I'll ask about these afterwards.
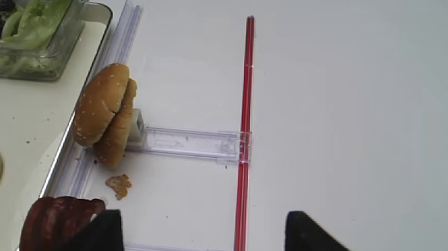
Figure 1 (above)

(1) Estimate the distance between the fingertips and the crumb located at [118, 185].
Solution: My estimate: 10.6 inches.
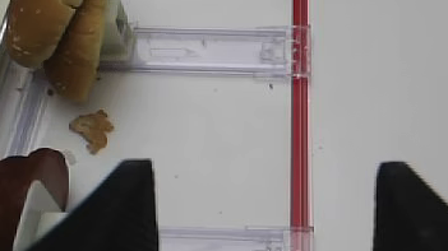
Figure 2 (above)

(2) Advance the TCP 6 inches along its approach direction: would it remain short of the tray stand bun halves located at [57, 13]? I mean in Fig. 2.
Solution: Yes.
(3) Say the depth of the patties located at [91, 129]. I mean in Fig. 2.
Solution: Estimated at 14.5 inches.
